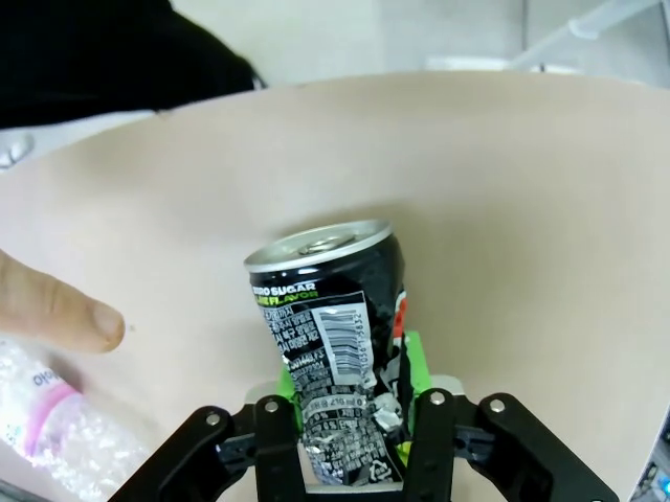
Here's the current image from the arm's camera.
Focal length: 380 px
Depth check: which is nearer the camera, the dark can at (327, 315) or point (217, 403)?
That would be the dark can at (327, 315).

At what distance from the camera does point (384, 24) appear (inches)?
Around 32.3 inches.

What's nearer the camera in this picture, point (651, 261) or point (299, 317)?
Point (299, 317), it seems.

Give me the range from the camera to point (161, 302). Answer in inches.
6.4 inches.

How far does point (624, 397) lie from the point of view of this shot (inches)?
It's about 6.1 inches away.

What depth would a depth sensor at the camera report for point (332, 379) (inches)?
About 4.5 inches from the camera.

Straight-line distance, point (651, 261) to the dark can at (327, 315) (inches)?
~6.2 inches

